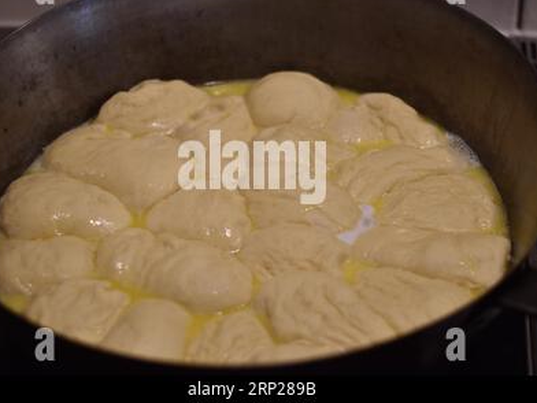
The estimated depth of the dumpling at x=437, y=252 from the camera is 56.8 centimeters.
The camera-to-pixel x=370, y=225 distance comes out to 60.5 centimeters.
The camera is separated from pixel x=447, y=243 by 57.3 centimeters.
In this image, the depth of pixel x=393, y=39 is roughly 66.0 centimeters.
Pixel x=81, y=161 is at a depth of 63.5 centimeters.
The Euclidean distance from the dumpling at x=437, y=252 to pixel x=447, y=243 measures 0.8 centimeters.
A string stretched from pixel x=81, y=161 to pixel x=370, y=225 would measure 15.0 centimeters.
